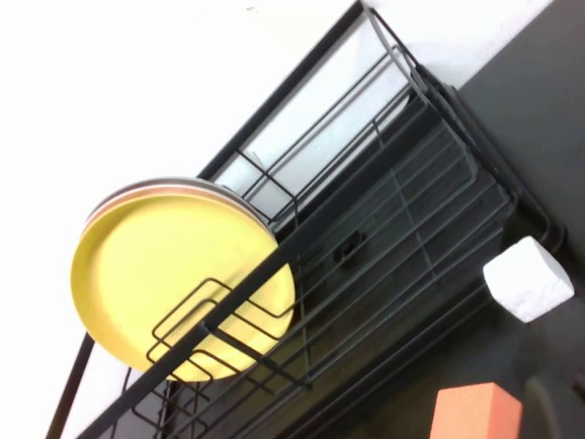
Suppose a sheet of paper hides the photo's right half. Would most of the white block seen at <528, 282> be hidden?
yes
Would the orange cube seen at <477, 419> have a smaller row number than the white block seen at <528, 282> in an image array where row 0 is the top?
no
